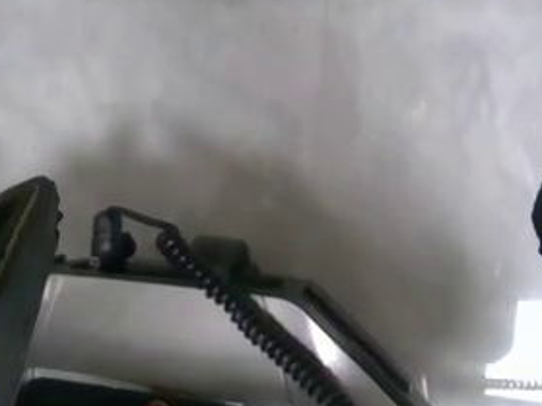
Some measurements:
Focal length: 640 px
Input: Could you estimate how far the surface at x=537, y=362 is from the camera?
Output: 70.3 centimeters
Input: Depth reading at the surface at x=469, y=226?
Output: 69.3 centimeters
Input: Give me the depth of the surface at x=265, y=140.
Output: 73.4 centimeters
